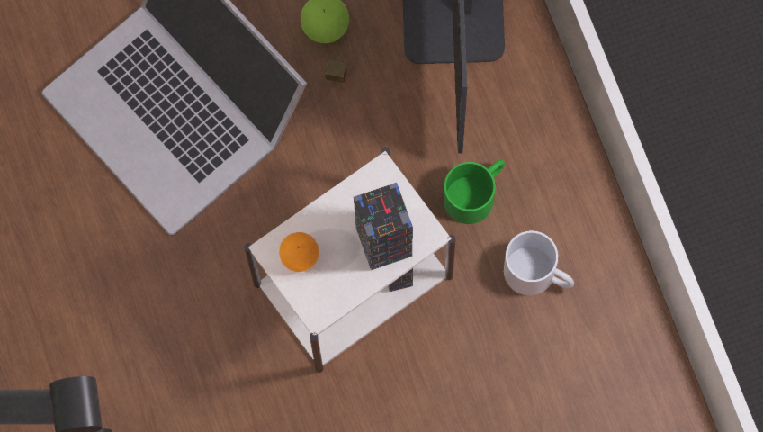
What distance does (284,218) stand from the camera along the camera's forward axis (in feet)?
14.603

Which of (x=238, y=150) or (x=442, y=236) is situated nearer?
(x=442, y=236)

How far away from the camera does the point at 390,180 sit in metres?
4.194

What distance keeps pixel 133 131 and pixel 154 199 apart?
12.3 cm

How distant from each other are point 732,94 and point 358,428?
133.2 cm

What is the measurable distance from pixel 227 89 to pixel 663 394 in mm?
885

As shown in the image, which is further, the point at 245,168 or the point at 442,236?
the point at 245,168

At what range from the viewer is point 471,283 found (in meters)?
4.421

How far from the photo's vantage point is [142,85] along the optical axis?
4497mm

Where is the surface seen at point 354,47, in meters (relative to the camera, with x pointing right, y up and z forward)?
(-0.045, 0.286, 4.523)

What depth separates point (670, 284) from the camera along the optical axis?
14.349ft

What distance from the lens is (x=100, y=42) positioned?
4.517m

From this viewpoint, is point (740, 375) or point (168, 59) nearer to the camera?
point (168, 59)

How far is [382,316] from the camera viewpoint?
14.424ft

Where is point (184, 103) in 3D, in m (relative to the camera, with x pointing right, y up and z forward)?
(-0.332, 0.190, 4.488)

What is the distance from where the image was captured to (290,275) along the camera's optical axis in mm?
4158

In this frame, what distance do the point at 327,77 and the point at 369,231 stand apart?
587mm

